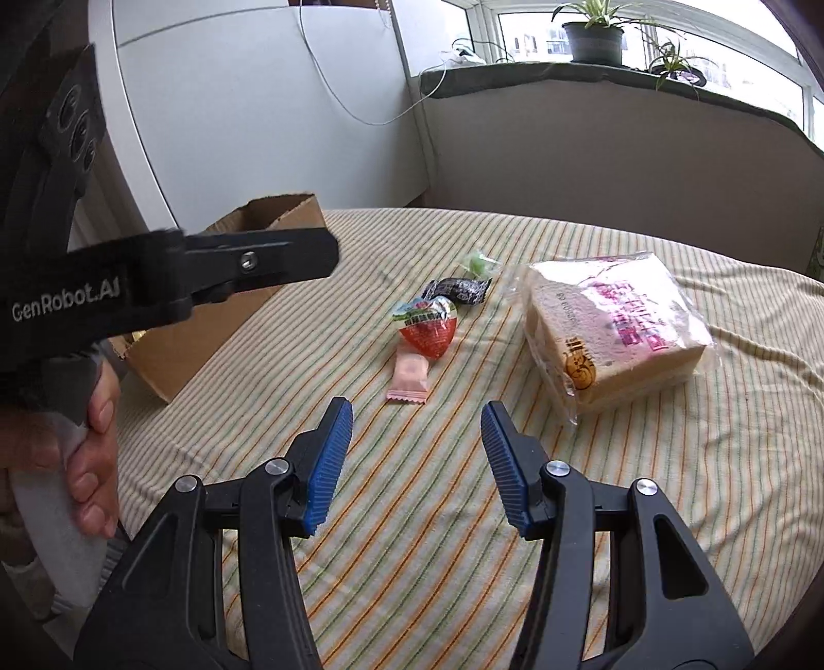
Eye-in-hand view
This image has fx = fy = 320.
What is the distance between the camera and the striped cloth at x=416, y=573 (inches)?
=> About 4 inches
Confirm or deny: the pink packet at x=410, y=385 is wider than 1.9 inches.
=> No
